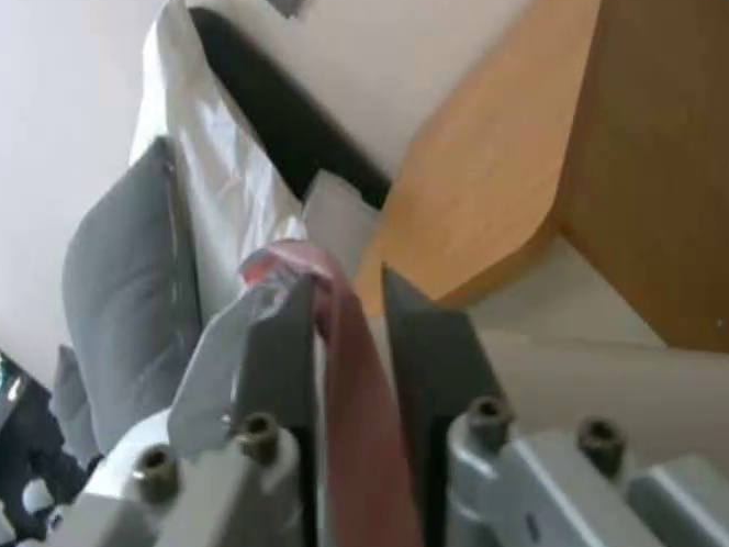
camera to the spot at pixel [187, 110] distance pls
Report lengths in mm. 816 mm
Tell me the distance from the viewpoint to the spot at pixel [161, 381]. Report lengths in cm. 74.5 cm
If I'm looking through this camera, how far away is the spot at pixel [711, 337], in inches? 16.9 in
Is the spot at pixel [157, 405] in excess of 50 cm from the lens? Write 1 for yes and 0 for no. 1
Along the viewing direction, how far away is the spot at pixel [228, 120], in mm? 812 mm
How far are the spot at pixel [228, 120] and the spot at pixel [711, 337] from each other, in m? 0.646 m
